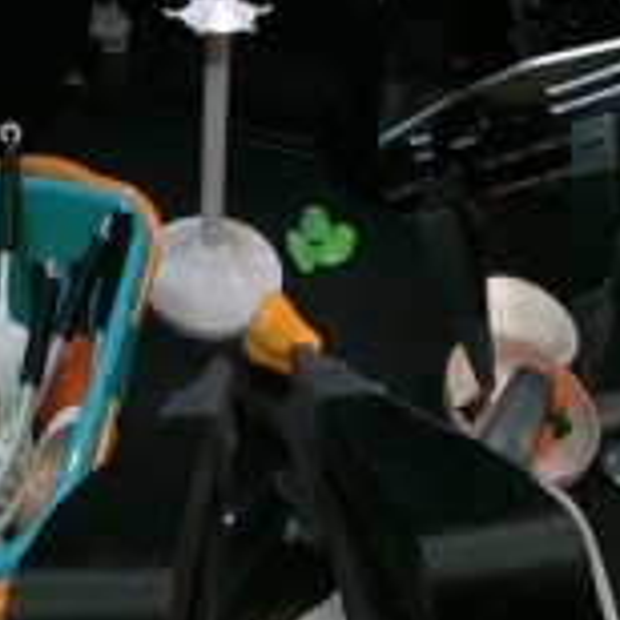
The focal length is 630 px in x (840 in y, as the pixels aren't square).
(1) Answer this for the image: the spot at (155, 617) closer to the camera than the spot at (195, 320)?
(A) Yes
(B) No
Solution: (A) Yes
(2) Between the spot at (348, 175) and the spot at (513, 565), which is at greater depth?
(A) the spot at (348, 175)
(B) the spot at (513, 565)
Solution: (A) the spot at (348, 175)
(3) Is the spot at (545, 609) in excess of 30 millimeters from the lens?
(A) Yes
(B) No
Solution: (A) Yes
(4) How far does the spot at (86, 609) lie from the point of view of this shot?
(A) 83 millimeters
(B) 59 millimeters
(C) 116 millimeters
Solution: (B) 59 millimeters
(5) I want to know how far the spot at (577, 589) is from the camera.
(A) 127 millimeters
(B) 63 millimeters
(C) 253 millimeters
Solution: (B) 63 millimeters
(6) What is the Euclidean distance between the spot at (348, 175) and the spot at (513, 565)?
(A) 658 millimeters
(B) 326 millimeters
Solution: (A) 658 millimeters
